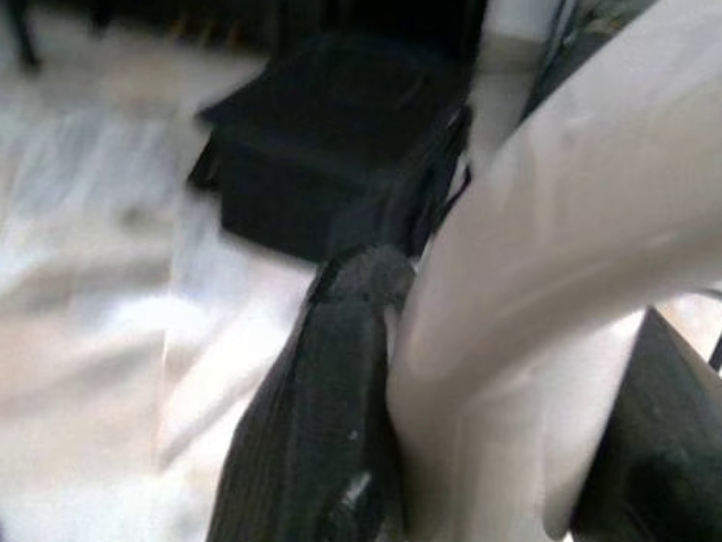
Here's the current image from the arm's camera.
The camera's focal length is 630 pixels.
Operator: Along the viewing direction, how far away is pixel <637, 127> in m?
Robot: 0.062 meters.
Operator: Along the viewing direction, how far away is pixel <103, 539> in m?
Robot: 0.761 meters.
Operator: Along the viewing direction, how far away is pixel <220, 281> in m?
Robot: 1.050 meters.
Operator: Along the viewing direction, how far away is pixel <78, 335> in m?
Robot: 0.952 meters.
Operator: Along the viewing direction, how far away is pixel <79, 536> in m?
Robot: 0.764 meters.
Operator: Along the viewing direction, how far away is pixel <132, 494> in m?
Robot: 0.798 meters.
